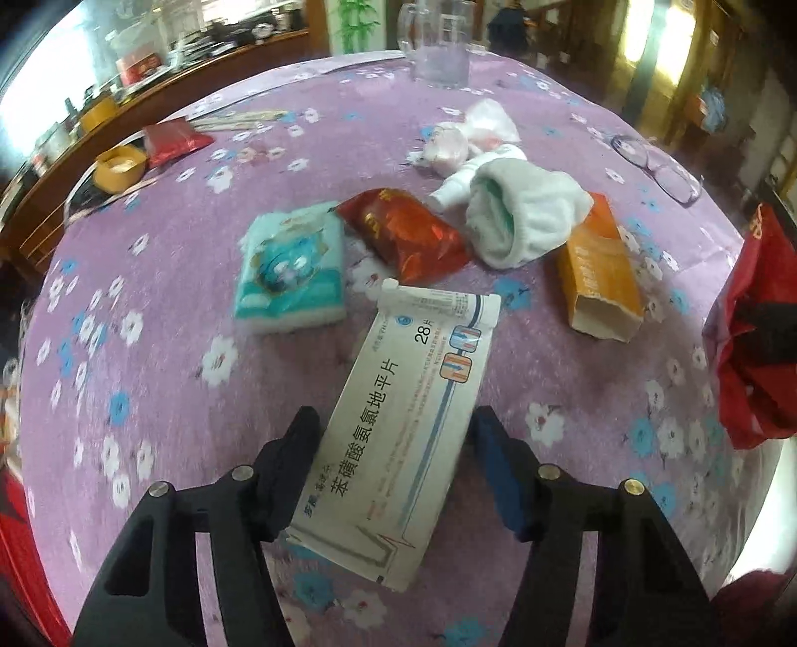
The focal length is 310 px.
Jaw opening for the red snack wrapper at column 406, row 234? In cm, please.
About 3.5 cm.

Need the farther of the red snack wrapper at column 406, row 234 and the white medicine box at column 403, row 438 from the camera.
The red snack wrapper.

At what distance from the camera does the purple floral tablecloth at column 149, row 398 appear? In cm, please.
About 12.7 cm.

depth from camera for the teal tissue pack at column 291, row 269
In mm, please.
About 140 mm.

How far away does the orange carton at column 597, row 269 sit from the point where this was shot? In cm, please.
About 13.4 cm.

